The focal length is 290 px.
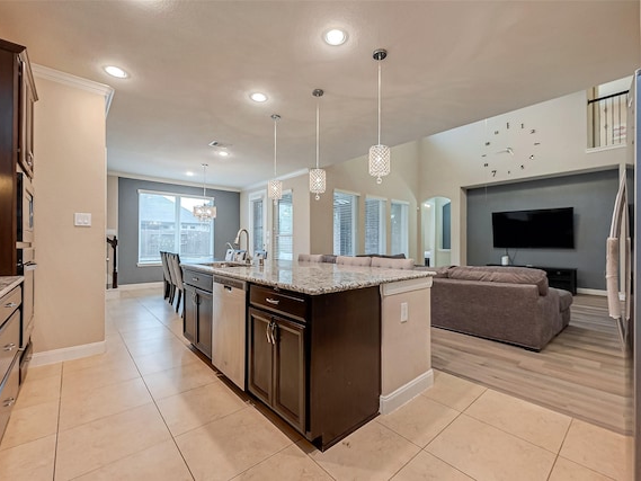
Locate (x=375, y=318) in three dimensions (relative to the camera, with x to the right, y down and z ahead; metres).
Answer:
(0.36, 0.50, 1.87)

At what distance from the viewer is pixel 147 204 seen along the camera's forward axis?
679 centimetres

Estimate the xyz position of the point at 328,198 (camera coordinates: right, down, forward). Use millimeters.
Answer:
(174, -874, 6166)

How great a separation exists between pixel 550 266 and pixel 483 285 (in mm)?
4512

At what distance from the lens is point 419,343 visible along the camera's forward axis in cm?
219

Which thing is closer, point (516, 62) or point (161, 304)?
point (516, 62)

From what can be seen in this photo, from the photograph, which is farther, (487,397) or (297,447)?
(487,397)

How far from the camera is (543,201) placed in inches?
255

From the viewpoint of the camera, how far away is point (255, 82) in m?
2.74

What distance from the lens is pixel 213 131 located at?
13.0ft

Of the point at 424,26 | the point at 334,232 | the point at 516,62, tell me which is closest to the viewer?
the point at 424,26

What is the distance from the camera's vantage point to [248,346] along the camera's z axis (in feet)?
6.62

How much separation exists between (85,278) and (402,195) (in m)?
6.94

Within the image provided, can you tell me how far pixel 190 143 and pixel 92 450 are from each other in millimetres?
3929

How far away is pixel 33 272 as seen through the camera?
256 cm

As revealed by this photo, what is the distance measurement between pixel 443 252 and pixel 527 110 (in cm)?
429

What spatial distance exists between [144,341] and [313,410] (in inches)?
101

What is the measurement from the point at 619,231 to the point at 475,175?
6.44m

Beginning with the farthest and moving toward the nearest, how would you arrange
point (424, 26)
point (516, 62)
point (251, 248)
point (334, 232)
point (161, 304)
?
point (251, 248)
point (334, 232)
point (161, 304)
point (516, 62)
point (424, 26)

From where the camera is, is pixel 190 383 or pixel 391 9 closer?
pixel 391 9

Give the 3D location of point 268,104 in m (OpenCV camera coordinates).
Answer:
(-0.55, -1.47, 3.17)

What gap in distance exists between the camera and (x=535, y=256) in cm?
657

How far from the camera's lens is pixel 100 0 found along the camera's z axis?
1805mm
